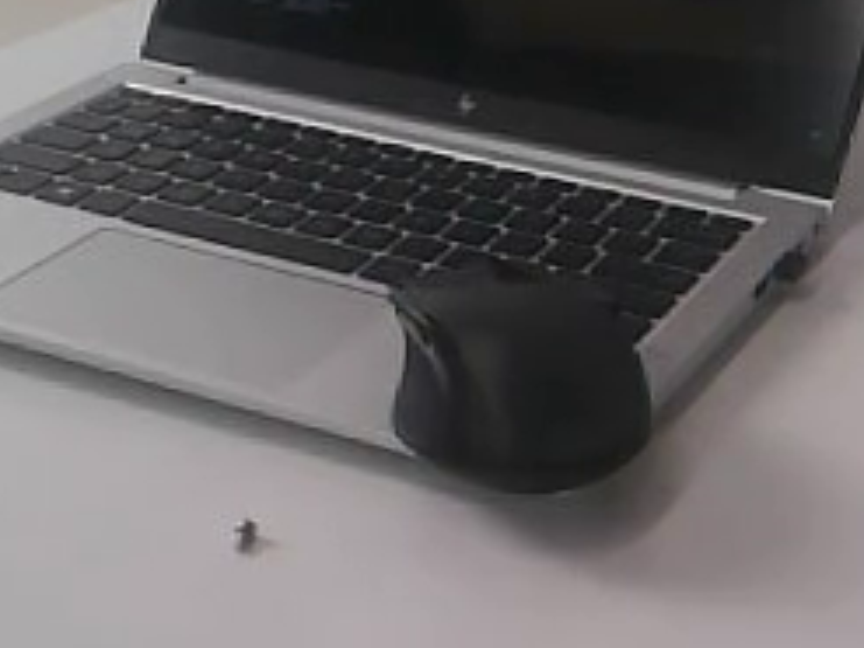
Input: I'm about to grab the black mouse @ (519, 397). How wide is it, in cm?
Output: The black mouse @ (519, 397): about 6.4 cm.
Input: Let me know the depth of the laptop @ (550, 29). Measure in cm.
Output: It's roughly 63.8 cm from the lens.
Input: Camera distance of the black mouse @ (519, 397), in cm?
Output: Maybe 44.0 cm.
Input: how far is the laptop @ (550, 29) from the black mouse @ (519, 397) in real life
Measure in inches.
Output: About 9.8 in apart.
